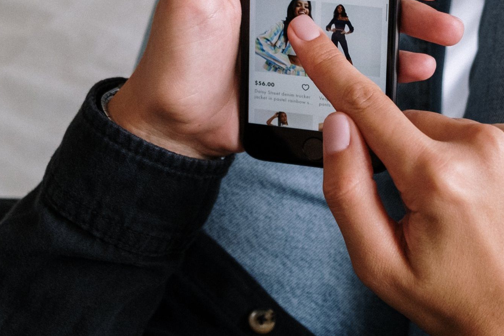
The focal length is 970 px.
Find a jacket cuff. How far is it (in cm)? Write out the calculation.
Location: (128, 184)
Edge pixels: (58, 149), (203, 223)
Size in the image = √((203 − 58)² + (223 − 149)²) = 163 px
Physical size ≈ 6.7 cm
Distance = focal length × physical size / size in the image = 970 × 6.7 / 163 = 39.9 cm
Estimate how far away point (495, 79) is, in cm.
46.1
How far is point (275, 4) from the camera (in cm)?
43.0
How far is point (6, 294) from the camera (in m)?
0.397
